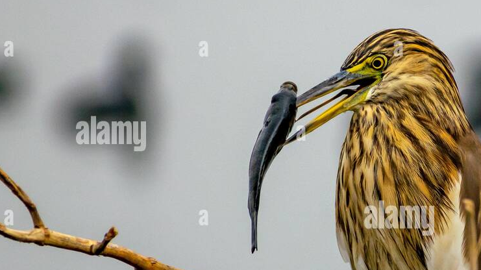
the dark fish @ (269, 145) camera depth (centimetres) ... 82
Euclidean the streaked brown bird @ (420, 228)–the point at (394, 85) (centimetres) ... 13
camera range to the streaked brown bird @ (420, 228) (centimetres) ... 101
